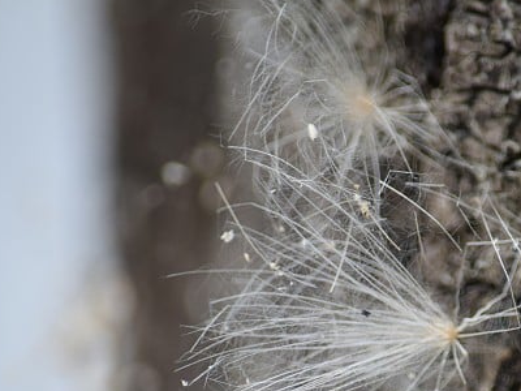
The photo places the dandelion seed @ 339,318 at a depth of 4.0 inches.
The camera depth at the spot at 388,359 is 3.9 inches.
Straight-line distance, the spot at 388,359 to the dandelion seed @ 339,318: 0.2 inches.
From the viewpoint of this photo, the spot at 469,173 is 3.9 inches away.
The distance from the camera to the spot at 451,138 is 4.0 inches.
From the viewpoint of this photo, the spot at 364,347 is 3.9 inches away.
